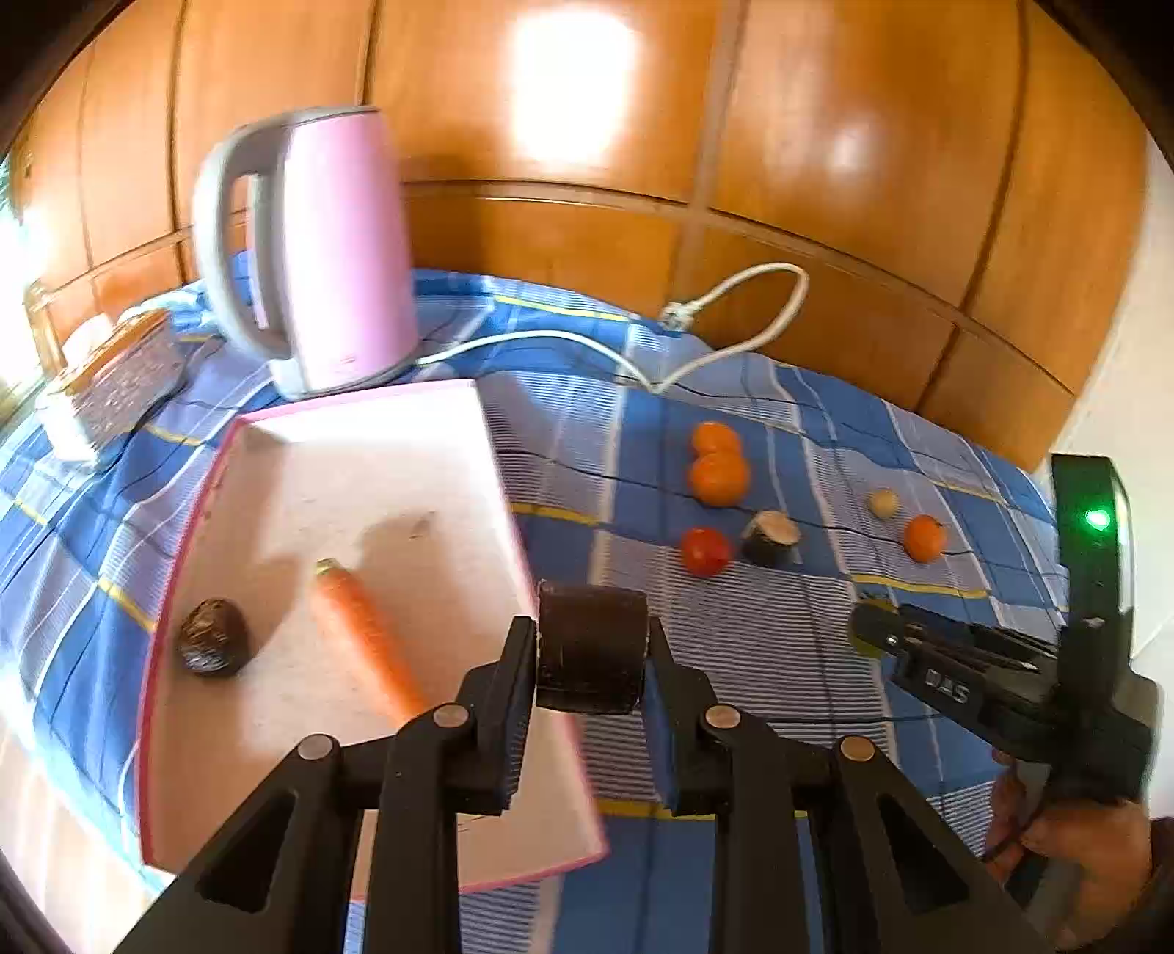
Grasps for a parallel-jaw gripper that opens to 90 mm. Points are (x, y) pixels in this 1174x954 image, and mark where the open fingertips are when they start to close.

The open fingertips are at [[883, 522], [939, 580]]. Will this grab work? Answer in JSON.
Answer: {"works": false, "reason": "misses"}

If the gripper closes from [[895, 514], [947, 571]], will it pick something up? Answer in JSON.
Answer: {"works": true}

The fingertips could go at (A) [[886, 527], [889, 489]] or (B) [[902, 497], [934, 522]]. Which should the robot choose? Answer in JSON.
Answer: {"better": "A", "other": "misses"}

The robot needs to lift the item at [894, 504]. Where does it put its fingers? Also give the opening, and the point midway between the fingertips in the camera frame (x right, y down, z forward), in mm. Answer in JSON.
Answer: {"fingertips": [[864, 492], [901, 517]], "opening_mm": 41, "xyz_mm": [254, -6, 320]}

